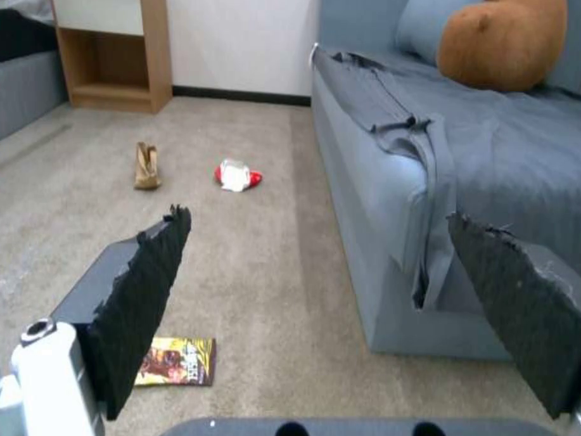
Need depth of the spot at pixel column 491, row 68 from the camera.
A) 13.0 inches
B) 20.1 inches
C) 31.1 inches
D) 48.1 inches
C)
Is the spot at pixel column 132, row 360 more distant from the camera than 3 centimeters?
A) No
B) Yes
B)
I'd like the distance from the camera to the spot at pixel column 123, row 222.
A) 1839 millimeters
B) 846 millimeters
B)
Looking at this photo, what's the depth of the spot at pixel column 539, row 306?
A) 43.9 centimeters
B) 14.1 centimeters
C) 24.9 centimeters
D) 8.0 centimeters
D)
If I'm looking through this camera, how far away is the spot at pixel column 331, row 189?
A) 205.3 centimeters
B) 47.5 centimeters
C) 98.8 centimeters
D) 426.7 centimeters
C)
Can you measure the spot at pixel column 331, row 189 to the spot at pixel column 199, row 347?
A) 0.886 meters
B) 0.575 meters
B)
